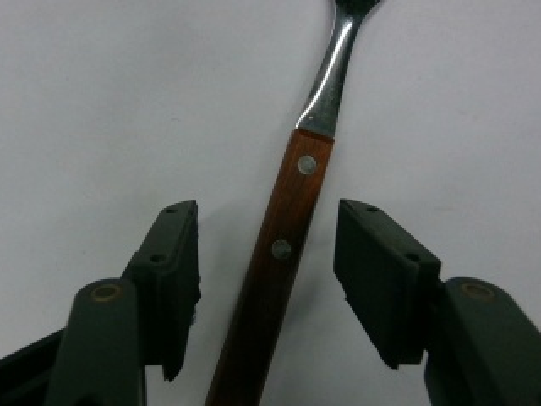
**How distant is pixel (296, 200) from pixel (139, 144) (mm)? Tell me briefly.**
The segment joining pixel (139, 144) and pixel (296, 200) has a length of 57 mm.

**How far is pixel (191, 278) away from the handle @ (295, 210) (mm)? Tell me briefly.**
The distance of pixel (191, 278) from the handle @ (295, 210) is about 34 mm.

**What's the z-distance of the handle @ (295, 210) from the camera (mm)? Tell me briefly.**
From the viewpoint of this photo, the handle @ (295, 210) is 100 mm away.

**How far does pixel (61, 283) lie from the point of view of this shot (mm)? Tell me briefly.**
The z-distance from the camera to pixel (61, 283) is 118 mm.

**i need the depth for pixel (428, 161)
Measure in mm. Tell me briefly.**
Measured from the camera, pixel (428, 161) is 125 mm away.

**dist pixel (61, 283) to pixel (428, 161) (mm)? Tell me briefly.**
Pixel (61, 283) and pixel (428, 161) are 129 mm apart.

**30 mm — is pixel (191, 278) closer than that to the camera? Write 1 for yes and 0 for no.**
0

